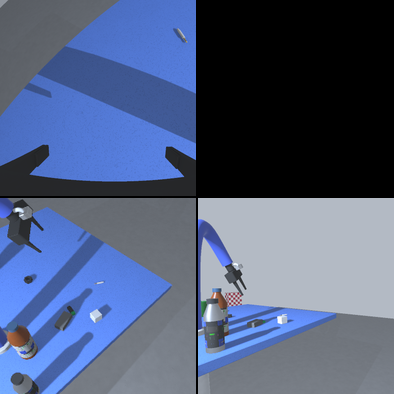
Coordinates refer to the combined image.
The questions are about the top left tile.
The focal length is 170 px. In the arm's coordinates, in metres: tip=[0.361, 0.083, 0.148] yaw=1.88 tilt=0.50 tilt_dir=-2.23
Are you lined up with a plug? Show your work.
Plug: at (182, 35)
Spot straight below the gripper: (131, 158)
Error right in the picture ≈ 0.126 m
Error up in the picture ≈ 0.242 m
Picture right, in the arm's axes = (cos(yaw), sin(yaw)) = (cos(1.88), sin(1.88)) = (-0.304, 0.953)
Picture up, in the arm's axes = (-sin(yaw), cos(yaw)) = (-0.953, -0.304)
Move = error right × picture right + error up × picture up = 0.126 × (-0.304, 0.953) + 0.242 × (-0.953, -0.304) = (-0.269, 0.047) m
New position = tip + move = (0.361, 0.083) + (-0.269, 0.047) = (0.092, 0.130) m
Length of the move = √((-0.269)² + 0.047²) = 0.273 m
Lined up (within 0.02 m)? 0.273 ≥ 0.02, so no
